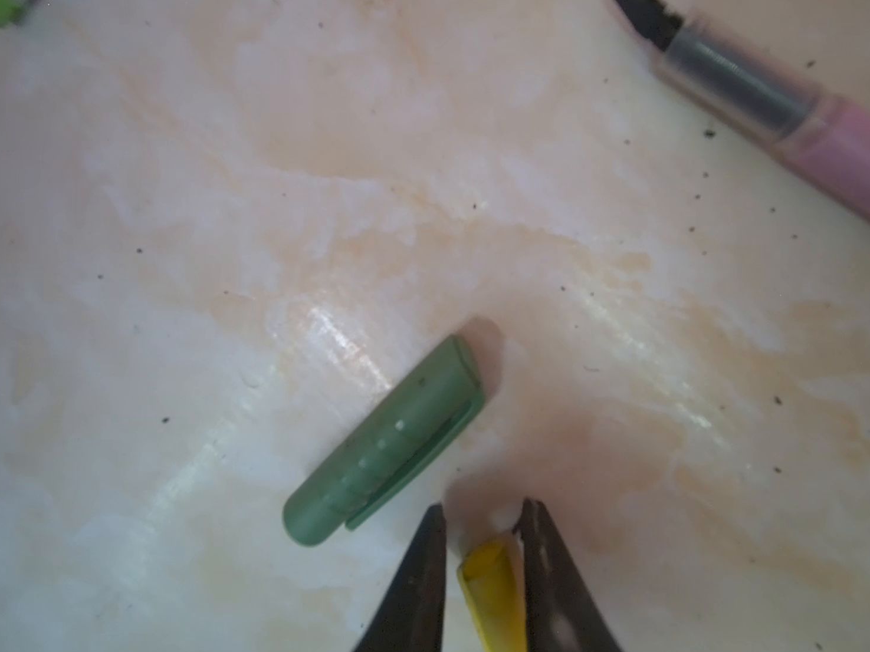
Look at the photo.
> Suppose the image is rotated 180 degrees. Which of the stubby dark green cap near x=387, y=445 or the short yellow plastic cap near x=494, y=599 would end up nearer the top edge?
the short yellow plastic cap
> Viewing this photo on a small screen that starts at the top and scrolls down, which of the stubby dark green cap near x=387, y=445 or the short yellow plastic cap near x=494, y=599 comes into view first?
the stubby dark green cap
